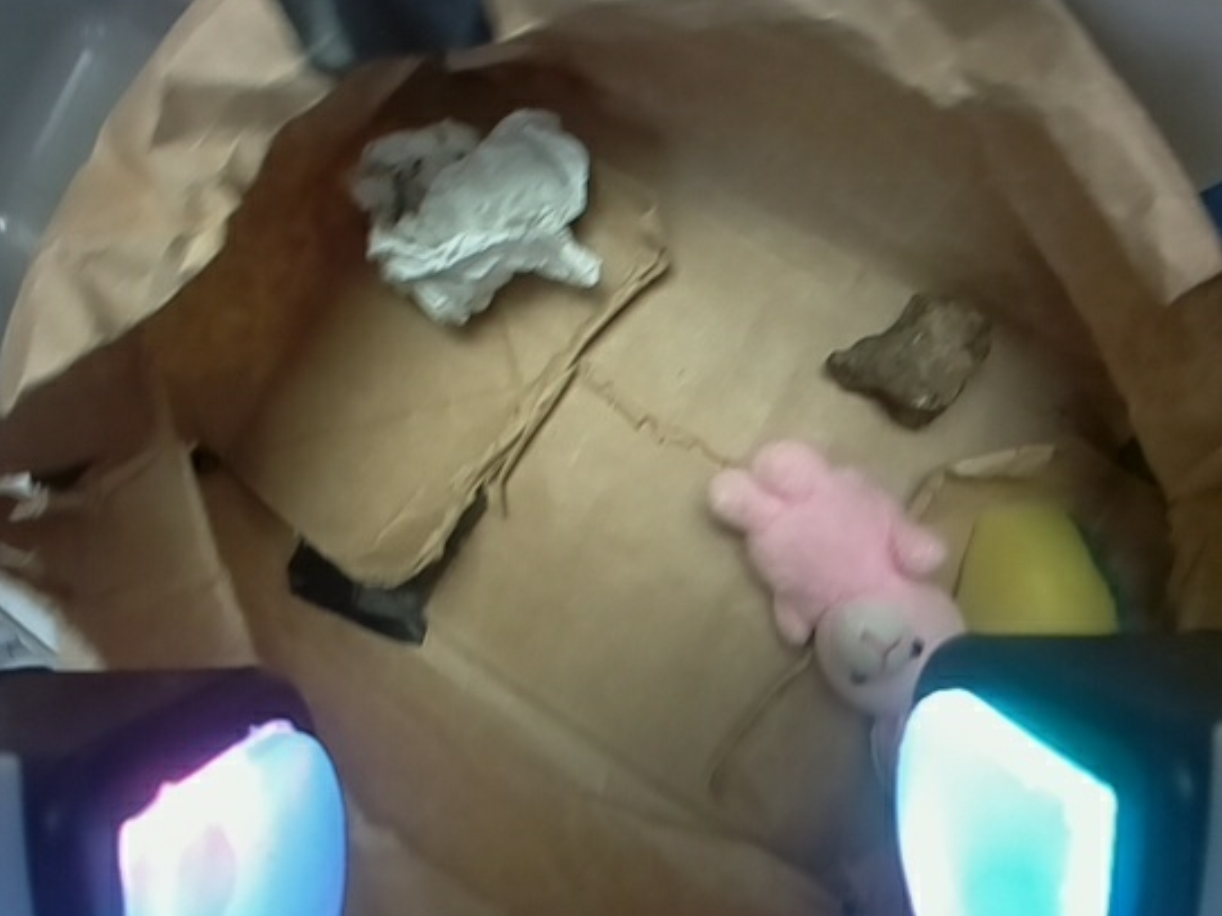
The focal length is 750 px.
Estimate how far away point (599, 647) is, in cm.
22.9
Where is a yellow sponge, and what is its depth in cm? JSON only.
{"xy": [1034, 572], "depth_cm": 18.1}
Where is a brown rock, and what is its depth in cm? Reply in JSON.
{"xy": [912, 354], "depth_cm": 19.1}
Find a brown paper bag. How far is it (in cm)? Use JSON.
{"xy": [167, 554], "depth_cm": 16.2}
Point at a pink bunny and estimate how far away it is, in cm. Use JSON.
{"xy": [838, 559], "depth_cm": 18.5}
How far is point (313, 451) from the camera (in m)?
0.241
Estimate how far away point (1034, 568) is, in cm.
18.1
